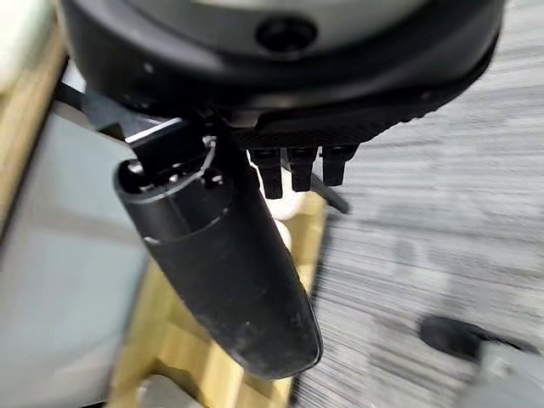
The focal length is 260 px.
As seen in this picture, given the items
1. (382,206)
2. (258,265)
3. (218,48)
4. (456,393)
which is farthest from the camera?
(382,206)

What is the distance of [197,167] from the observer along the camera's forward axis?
0.204 ft

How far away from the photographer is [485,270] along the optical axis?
52.0 centimetres

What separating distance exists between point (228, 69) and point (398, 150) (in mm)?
731

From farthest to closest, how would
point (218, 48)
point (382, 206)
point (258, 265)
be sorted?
point (382, 206) > point (258, 265) > point (218, 48)

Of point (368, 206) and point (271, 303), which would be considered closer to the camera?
point (271, 303)

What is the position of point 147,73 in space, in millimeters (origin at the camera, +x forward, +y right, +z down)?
(51, -24, -27)

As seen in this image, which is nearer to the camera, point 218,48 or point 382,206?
point 218,48

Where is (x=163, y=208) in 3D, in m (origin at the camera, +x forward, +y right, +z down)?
(0.061, -0.026, -0.001)

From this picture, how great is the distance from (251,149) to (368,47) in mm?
43

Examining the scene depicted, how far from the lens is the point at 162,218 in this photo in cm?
6.2

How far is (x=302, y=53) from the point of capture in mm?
49

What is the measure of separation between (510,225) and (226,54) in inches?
26.91

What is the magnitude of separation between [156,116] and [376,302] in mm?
663

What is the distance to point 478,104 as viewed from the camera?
1.991 ft

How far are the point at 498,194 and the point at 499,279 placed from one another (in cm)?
17.7

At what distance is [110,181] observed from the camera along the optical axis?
19.56 inches

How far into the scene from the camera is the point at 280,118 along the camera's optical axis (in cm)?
6.4

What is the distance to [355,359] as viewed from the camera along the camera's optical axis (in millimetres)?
608

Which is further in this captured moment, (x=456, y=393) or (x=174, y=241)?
(x=456, y=393)

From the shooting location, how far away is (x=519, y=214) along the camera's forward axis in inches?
20.31

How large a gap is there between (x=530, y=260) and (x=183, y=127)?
0.678 metres

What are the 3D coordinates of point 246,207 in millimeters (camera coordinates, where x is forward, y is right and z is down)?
(72, -7, -1)
